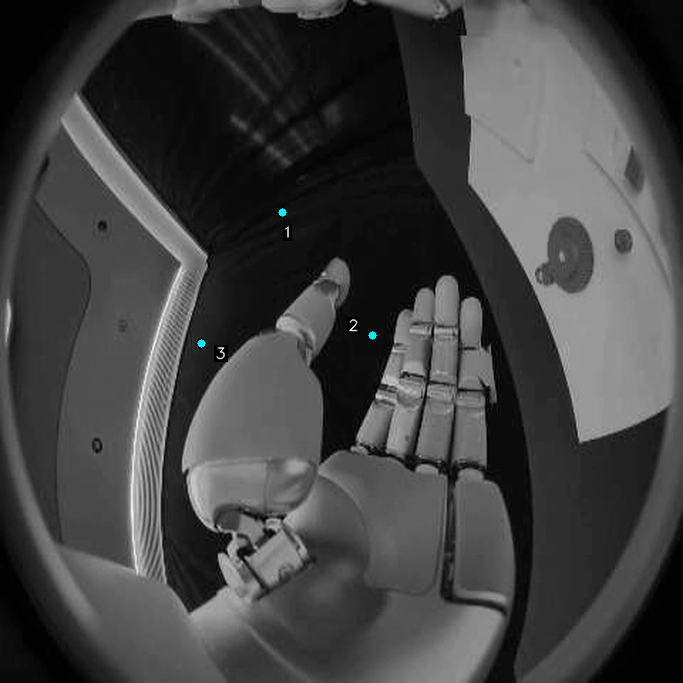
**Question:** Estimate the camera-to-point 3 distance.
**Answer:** It's 1114 mm away.

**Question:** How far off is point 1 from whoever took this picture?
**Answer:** The depth is 1150 mm.

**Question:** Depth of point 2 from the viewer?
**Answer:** It's about 715 mm away.

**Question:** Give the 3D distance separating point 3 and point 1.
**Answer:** approx 893 mm

